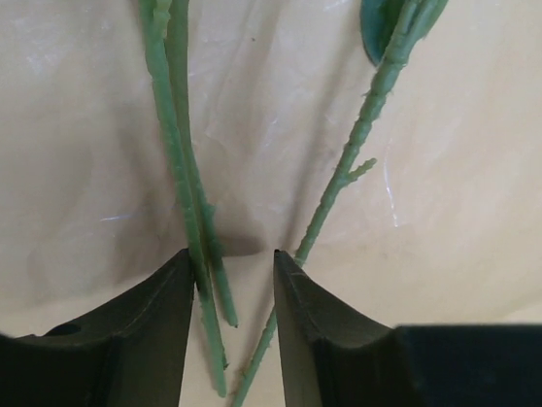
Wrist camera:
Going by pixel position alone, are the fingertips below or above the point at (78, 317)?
Above

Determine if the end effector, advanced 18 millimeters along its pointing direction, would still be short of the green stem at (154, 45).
Yes

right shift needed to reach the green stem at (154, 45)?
No

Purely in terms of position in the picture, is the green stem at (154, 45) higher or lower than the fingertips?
Higher

